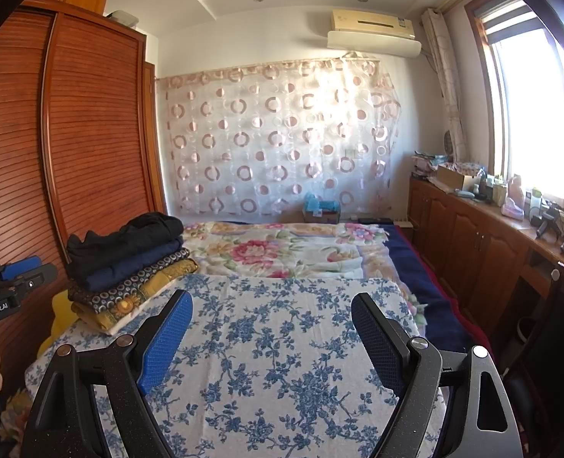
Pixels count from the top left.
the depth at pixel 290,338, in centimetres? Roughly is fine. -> Approximately 35 centimetres.
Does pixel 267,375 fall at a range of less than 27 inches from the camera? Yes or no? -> Yes.
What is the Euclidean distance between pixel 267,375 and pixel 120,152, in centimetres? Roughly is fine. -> Looks like 125 centimetres.
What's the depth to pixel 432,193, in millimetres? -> Looks like 1615 millimetres.
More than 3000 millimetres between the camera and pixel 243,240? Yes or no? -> No.
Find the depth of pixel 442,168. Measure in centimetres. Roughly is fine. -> It's roughly 147 centimetres from the lens.
